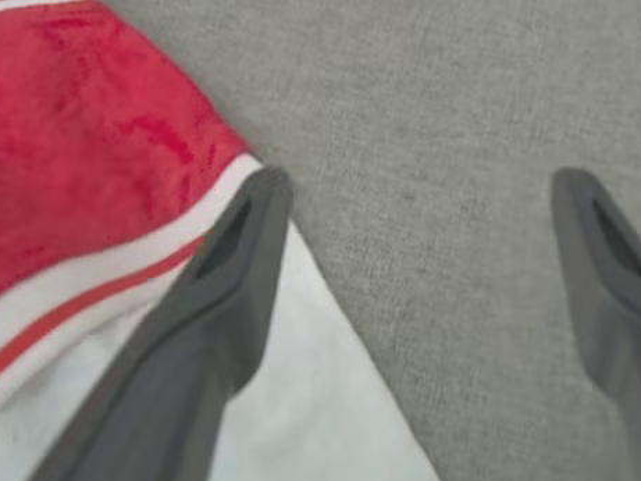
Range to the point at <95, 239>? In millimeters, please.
approx. 180 mm
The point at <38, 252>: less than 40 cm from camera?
yes
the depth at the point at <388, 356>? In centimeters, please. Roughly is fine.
approx. 18 cm
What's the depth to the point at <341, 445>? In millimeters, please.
approx. 173 mm
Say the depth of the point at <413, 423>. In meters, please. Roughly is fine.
approx. 0.17 m
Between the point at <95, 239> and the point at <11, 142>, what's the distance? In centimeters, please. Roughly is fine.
approx. 4 cm
